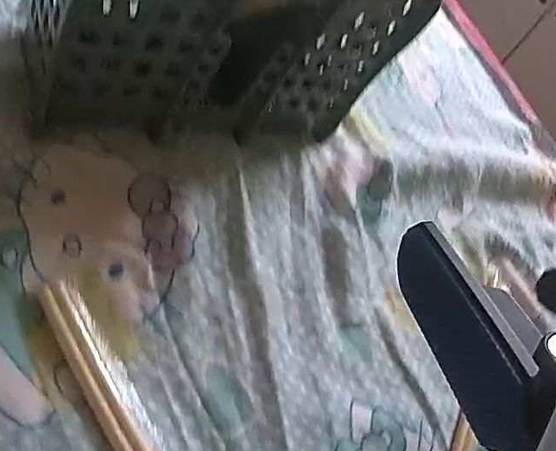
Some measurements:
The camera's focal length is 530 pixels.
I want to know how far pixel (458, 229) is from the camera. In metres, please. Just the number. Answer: 0.341
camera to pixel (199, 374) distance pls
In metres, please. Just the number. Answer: 0.195
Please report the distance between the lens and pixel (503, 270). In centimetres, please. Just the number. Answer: 34.4
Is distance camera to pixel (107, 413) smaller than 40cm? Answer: Yes.
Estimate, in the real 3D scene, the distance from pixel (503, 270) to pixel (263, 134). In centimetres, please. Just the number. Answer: 19.4
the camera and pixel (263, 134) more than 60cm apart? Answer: No.
